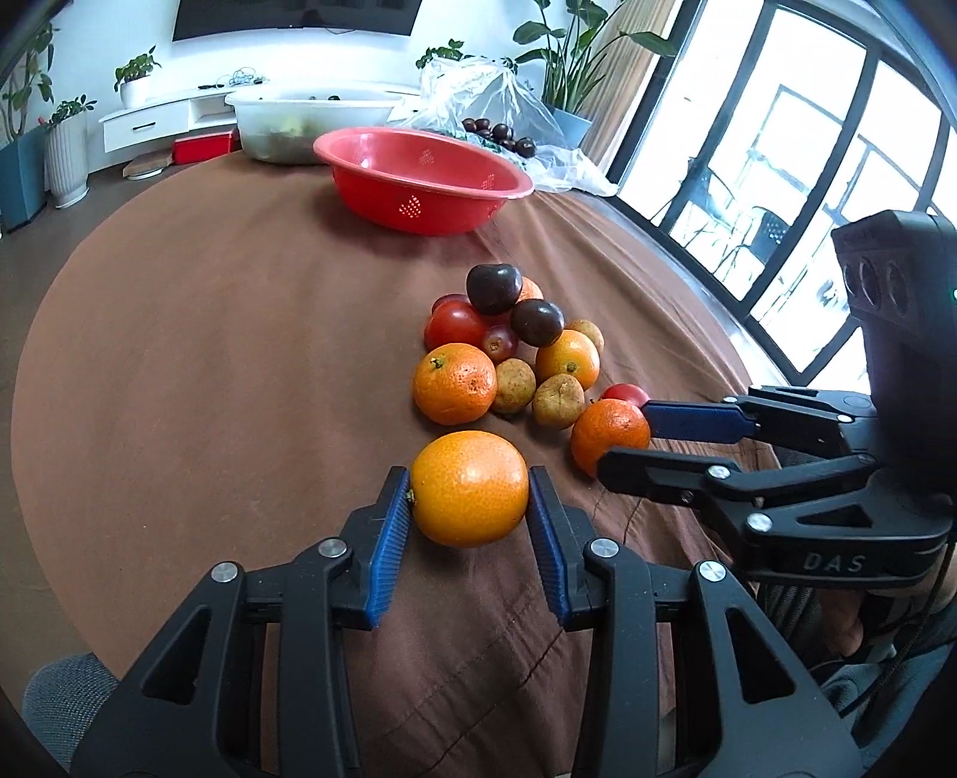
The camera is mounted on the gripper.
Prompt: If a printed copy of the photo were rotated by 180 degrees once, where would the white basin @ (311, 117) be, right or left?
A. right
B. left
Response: A. right

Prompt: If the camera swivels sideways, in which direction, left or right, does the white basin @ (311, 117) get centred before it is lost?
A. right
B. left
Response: B. left

